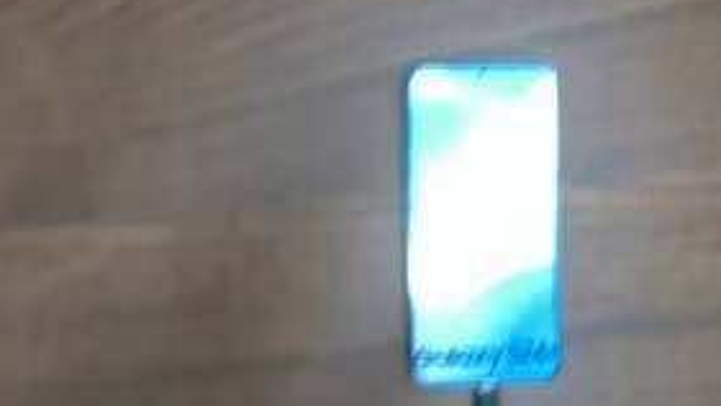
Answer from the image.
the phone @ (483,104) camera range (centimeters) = 41.9
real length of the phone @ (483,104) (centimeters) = 16.0
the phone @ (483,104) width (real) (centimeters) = 7.5
